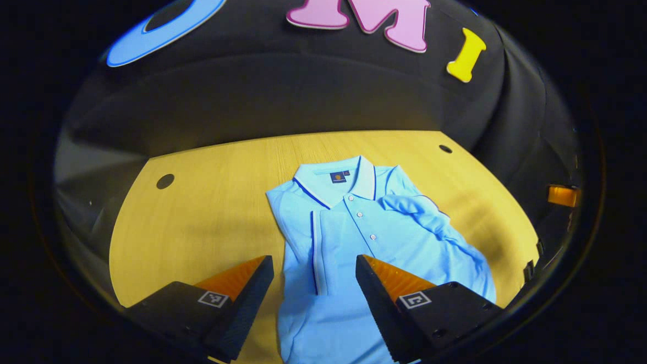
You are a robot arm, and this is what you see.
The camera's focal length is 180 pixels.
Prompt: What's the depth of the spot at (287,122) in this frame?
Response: 41.1 cm

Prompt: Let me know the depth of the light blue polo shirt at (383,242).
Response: 24.4 cm

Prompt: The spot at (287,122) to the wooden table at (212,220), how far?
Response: 30.4 cm

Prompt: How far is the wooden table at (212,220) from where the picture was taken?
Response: 24.8 cm

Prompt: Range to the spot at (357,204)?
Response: 30.0 cm

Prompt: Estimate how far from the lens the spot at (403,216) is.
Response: 28.4 cm

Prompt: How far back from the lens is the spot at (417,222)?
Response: 27.2 cm

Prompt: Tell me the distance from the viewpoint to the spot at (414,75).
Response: 33.9 cm

